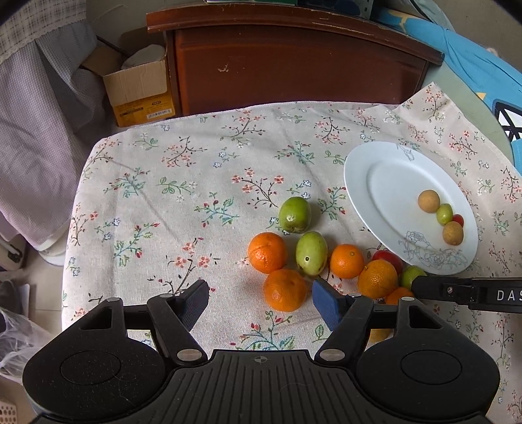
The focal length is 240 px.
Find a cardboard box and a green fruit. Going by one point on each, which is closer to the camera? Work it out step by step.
Cardboard box: pixel (138, 92), depth ≈ 36.8 cm
Green fruit: pixel (310, 249), depth ≈ 18.8 cm
Depths: 18.8 < 36.8
Answer: green fruit
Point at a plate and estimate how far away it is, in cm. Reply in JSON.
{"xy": [387, 177], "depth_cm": 27.4}
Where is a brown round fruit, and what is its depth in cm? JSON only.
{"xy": [428, 199], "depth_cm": 23.4}
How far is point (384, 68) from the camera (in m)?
0.314
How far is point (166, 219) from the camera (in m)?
0.221
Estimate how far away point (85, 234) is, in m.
0.198
